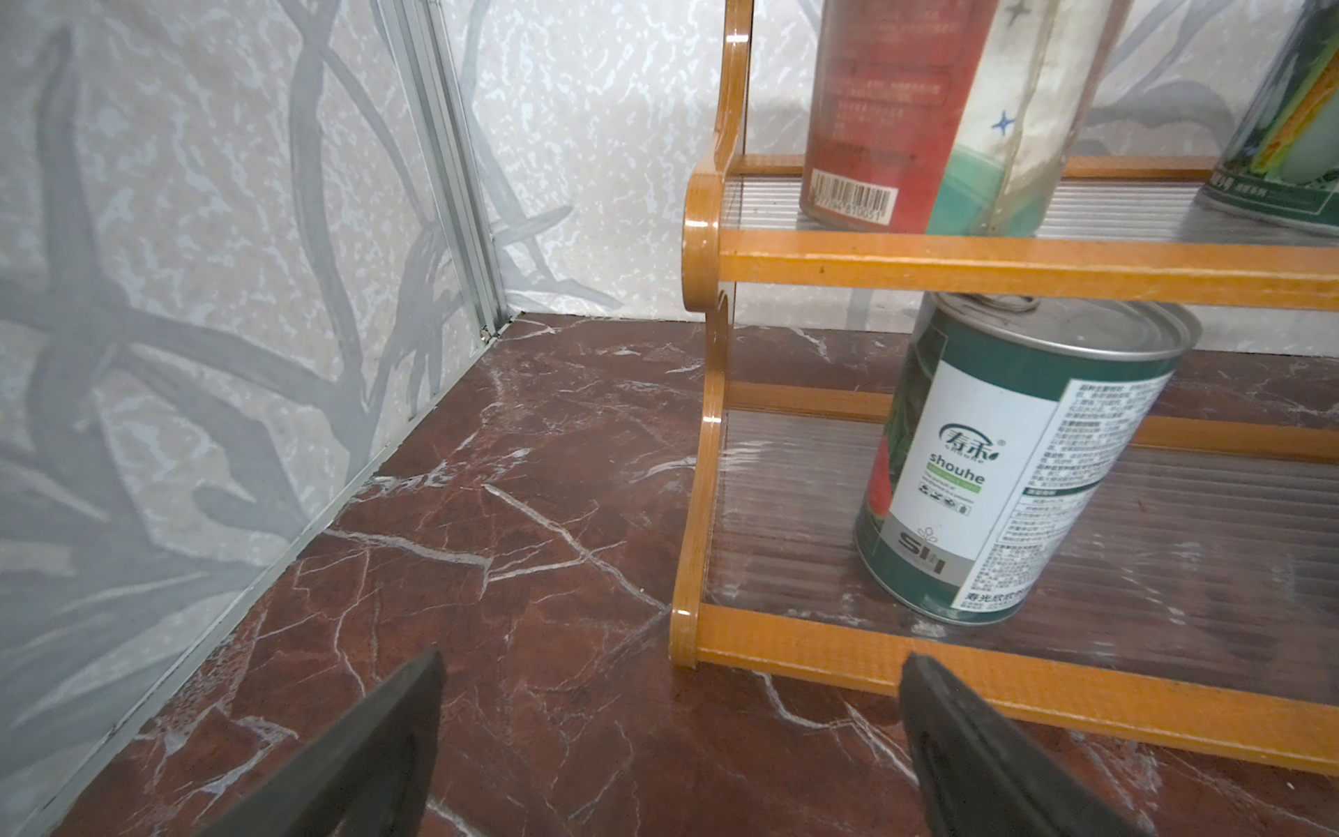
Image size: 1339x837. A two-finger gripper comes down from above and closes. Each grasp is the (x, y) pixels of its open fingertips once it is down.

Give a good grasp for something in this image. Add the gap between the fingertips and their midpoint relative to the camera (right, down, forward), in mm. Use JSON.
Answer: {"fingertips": [[676, 550], [722, 556]], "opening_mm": 23, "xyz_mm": [16, 64, 234]}

